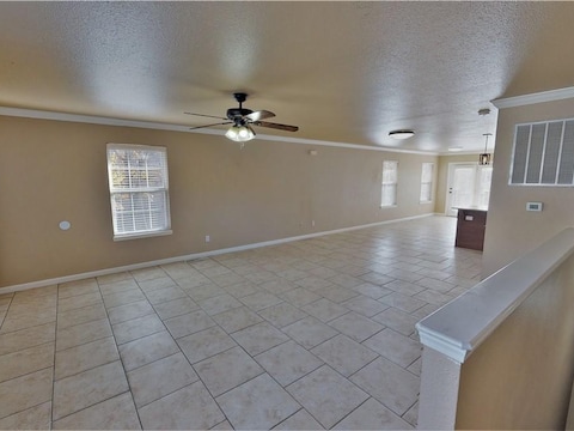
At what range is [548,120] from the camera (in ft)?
9.77

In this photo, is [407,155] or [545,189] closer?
[545,189]

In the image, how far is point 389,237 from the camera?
7073 mm

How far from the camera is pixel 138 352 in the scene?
2526 millimetres

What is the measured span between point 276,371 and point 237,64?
2.40m

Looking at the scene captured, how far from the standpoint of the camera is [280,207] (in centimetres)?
635

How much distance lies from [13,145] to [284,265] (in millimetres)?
4036

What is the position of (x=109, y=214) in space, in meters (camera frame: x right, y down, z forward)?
(-2.70, -0.01, 4.38)

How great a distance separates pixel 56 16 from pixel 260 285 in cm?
331

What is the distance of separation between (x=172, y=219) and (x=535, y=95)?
16.6ft

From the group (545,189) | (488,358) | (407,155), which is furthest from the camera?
(407,155)

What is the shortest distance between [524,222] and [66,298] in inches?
216

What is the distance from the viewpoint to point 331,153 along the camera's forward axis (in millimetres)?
7243

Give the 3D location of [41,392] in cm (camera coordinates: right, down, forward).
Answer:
(-177, 127, 207)

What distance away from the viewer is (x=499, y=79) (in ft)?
8.33

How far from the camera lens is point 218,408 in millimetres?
1920

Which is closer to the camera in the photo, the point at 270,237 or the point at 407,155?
the point at 270,237

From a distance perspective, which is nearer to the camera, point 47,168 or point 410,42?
point 410,42

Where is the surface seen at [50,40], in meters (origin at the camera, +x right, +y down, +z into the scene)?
(-1.47, -1.09, 1.79)

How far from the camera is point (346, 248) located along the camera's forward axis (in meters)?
6.06

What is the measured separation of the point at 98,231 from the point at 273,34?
157 inches

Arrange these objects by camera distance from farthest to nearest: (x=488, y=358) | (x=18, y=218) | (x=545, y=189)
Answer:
(x=18, y=218) > (x=545, y=189) > (x=488, y=358)

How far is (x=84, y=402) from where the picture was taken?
1.97 meters
